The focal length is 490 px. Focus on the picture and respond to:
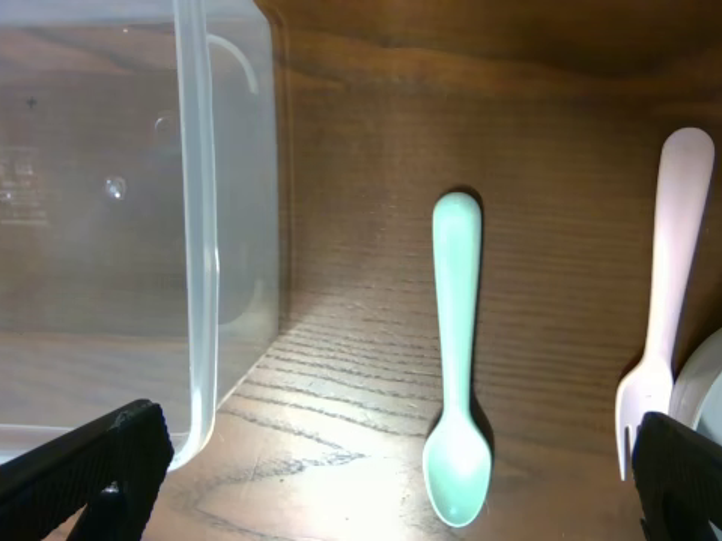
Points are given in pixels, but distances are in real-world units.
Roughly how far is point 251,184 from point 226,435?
5.30 inches

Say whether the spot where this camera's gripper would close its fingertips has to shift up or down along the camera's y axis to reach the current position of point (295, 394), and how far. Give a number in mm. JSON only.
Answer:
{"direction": "down", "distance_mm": 30}

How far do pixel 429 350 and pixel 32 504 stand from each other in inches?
7.50

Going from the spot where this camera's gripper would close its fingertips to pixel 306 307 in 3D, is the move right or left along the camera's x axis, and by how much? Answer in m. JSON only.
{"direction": "left", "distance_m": 0.033}

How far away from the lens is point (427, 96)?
22.2 cm

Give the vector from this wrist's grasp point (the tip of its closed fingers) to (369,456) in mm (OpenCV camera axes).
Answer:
(-2, 62, 159)

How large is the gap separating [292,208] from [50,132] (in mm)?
133

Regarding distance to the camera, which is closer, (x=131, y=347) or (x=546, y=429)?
(x=546, y=429)

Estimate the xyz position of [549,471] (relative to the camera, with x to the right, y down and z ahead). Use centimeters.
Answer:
(9.5, 10.0, 23.8)

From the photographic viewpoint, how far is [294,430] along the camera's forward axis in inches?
10.23

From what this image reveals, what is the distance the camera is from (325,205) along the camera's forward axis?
0.24 metres

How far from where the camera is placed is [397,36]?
221 millimetres

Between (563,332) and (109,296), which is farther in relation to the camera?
(109,296)

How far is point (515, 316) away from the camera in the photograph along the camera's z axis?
0.23m

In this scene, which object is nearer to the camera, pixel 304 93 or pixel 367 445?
pixel 304 93

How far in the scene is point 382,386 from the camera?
24.7 centimetres

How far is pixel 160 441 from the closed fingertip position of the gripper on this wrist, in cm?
4.5

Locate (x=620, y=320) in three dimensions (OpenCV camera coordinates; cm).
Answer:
(12.2, 2.4, 22.1)

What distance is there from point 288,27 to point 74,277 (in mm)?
171

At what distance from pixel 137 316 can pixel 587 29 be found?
25.9 cm

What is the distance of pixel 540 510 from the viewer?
0.24 m

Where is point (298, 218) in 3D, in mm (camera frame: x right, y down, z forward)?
(-30, -25, 242)

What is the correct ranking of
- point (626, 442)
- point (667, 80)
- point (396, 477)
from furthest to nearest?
point (396, 477)
point (626, 442)
point (667, 80)

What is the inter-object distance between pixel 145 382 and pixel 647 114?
0.925 feet

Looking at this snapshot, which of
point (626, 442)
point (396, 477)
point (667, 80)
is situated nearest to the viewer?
point (667, 80)

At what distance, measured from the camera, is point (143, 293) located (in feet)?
0.86

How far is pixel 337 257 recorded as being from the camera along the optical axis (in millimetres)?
242
